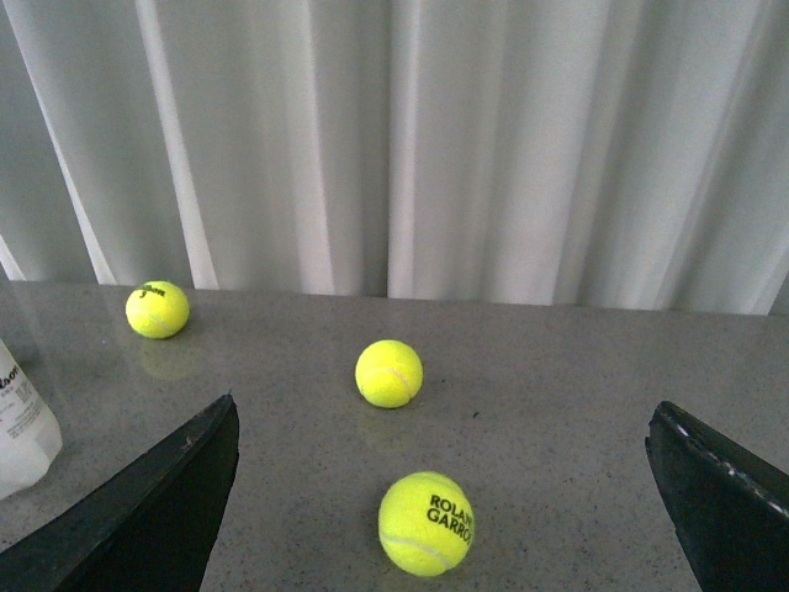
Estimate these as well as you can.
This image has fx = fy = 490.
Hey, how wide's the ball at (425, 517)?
Measured across, the ball at (425, 517) comes to 6.6 cm.

